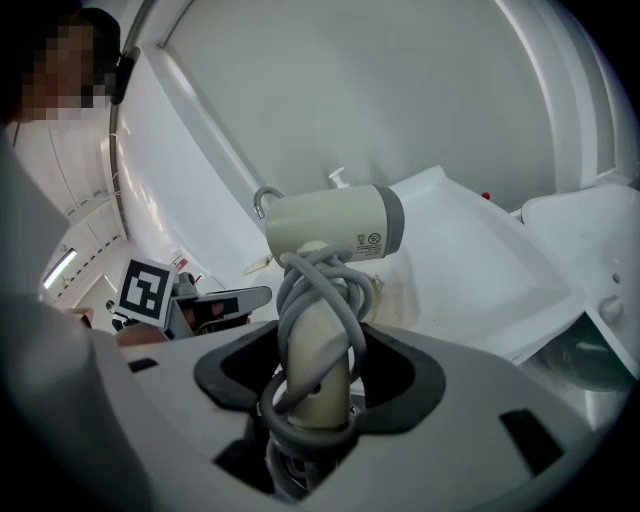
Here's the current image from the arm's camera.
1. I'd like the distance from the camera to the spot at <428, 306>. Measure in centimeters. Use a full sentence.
In this image, the depth of the spot at <428, 306> is roughly 17.7 cm.
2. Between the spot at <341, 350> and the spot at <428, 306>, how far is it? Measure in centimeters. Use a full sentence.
The spot at <428, 306> and the spot at <341, 350> sit about 17.5 cm from each other.
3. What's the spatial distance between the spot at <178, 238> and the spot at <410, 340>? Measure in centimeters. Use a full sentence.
distance from the spot at <178, 238> to the spot at <410, 340> is roughly 167.9 cm
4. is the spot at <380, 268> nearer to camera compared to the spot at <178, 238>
Yes
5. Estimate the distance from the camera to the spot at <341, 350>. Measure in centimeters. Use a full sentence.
The estimated depth of the spot at <341, 350> from the camera is 7.5 cm.
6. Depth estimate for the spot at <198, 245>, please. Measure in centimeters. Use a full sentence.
As far as I can tell, the spot at <198, 245> is 101.8 cm from the camera.
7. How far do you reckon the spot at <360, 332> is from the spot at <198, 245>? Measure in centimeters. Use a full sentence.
The straight-line distance between the spot at <360, 332> and the spot at <198, 245> is 136.6 cm.
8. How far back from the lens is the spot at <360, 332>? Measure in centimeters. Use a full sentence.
The distance between the lens and the spot at <360, 332> is 8.1 cm.
